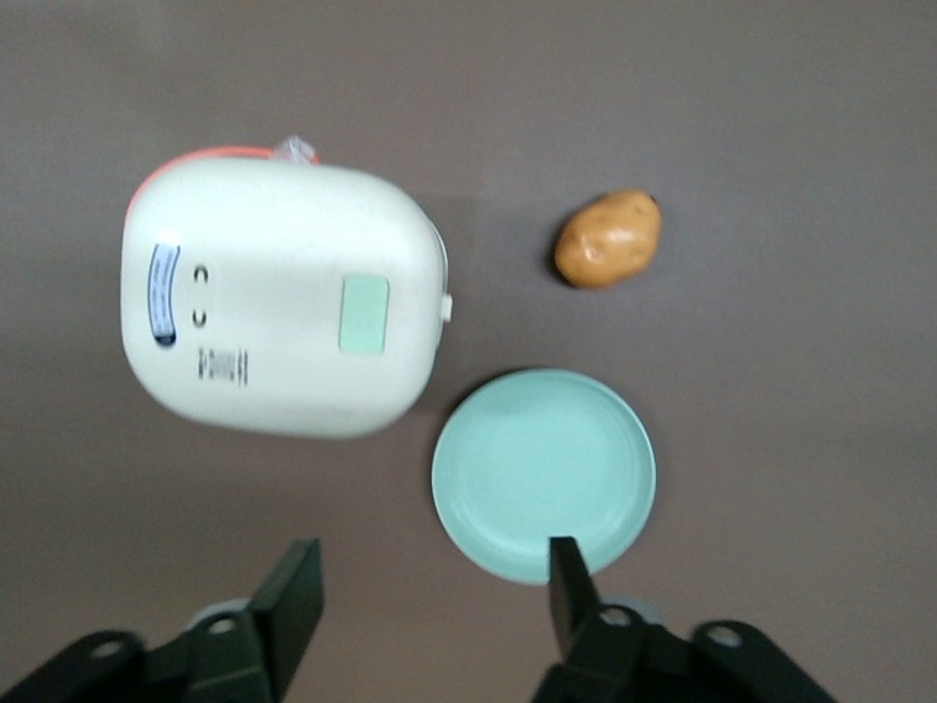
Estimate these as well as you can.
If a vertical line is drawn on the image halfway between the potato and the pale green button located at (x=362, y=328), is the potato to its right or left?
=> right
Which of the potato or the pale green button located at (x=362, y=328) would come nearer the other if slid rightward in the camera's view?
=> the pale green button
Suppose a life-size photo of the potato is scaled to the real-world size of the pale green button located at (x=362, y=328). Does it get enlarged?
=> no
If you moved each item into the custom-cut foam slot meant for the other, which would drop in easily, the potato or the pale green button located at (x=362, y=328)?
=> the pale green button
